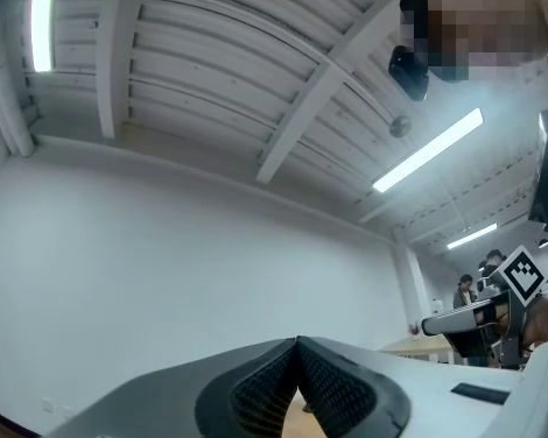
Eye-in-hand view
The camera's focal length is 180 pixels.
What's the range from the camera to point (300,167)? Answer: 2.11 metres
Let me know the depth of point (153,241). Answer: 1.32 metres
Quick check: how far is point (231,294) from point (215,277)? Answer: 0.19 metres
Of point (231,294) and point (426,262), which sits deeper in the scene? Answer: Point (426,262)
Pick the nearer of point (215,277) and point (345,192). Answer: Point (215,277)
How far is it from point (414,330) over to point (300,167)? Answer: 2.82 metres
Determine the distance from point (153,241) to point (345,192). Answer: 2.38 metres
